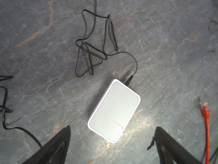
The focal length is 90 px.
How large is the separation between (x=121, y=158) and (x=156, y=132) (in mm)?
166

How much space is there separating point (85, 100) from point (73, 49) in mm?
104

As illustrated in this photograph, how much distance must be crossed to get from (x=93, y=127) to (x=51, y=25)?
209 millimetres

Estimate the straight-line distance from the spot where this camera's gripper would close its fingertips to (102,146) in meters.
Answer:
0.138

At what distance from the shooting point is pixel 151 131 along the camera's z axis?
21.9 centimetres

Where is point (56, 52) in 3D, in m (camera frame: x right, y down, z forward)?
(-0.108, -0.056, 0.191)

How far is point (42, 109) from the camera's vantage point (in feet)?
0.617

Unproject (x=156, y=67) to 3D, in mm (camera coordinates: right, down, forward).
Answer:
(116, -32, 220)

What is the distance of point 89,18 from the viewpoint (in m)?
0.199

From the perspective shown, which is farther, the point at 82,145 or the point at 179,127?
the point at 179,127

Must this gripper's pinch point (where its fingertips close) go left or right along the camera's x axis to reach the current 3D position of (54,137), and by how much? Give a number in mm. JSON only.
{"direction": "left", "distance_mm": 46}

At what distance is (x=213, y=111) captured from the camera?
242 millimetres

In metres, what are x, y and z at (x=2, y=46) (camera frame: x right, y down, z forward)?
(-0.204, -0.064, 0.179)

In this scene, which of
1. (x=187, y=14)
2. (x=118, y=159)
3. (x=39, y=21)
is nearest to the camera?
(x=39, y=21)

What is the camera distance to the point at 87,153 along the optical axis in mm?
200

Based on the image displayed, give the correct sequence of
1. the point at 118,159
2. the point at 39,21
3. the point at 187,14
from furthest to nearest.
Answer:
the point at 187,14 → the point at 118,159 → the point at 39,21

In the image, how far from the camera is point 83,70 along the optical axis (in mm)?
198

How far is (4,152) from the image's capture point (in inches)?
7.10

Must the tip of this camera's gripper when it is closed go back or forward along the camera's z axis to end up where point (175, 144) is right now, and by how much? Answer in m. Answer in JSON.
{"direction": "back", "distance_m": 0.025}

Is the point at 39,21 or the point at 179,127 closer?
the point at 39,21

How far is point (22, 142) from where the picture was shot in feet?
0.604

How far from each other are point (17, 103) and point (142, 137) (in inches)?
10.65

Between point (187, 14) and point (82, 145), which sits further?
point (187, 14)

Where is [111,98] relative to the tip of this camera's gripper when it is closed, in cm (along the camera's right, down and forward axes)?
(0.4, -1.9, 9.0)

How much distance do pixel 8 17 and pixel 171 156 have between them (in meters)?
0.316

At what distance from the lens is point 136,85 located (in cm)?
21.4

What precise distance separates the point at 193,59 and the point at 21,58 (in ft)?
1.288
